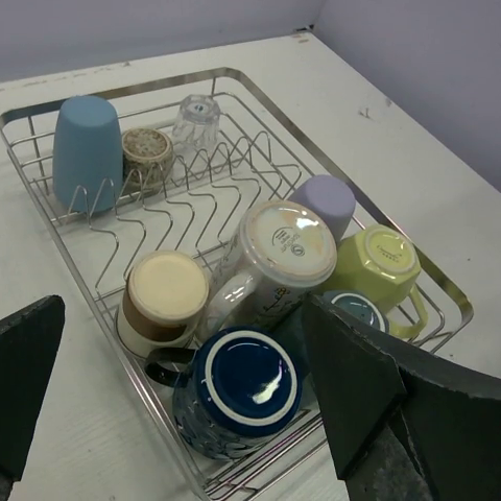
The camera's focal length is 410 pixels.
teleop here, will the light blue cup at pixel x=88, y=138 fit between the pads at 13 centimeters open? Write 1 for yes and 0 for no.

1

Need to know the nearer one: the white mug at pixel x=281, y=251 or the dark blue cup at pixel x=237, y=396. Tell me briefly.

The dark blue cup is nearer.

In the real world, how long is the light blue cup at pixel x=88, y=138? Tell me briefly.

I'd say 11.5 centimeters.

